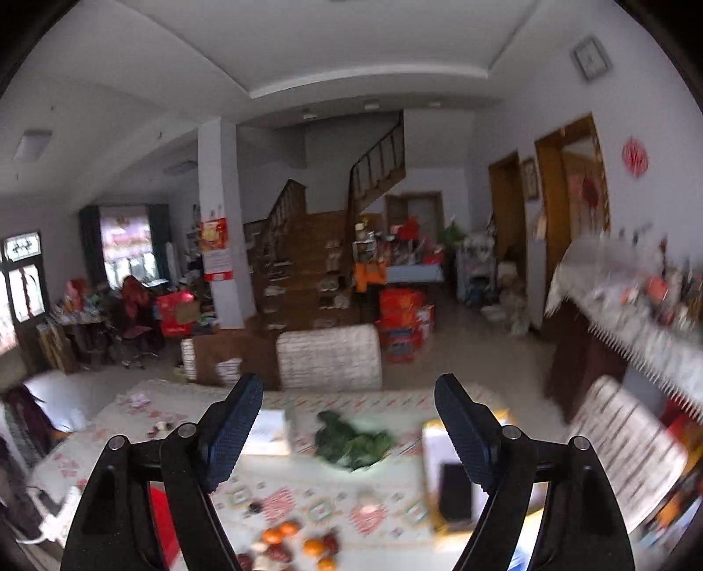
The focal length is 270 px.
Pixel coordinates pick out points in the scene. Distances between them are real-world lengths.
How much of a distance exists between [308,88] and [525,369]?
136.02 inches

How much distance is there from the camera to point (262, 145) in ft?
12.81

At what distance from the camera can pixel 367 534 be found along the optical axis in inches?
14.16

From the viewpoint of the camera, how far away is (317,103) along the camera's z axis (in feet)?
8.90

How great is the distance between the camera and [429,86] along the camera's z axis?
2143 mm

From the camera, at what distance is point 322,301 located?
134.14 inches

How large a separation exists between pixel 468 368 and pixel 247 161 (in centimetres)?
493.5

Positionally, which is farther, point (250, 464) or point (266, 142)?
point (266, 142)

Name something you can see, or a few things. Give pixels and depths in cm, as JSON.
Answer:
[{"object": "patterned tablecloth", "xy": [308, 496], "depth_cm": 46.2}, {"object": "white-and-yellow box", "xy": [433, 455], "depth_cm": 52.4}]

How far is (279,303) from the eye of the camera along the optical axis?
11.462 ft

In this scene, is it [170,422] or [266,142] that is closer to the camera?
[170,422]

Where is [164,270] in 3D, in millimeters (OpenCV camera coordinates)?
(-4717, -851, 5771)

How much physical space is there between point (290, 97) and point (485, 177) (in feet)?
9.95

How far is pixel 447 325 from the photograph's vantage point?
10.800 ft

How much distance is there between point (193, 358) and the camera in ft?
3.74

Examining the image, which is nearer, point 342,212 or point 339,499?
point 339,499

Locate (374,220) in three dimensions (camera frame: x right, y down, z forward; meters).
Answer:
(0.345, -1.058, 3.315)

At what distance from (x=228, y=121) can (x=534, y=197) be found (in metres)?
3.57
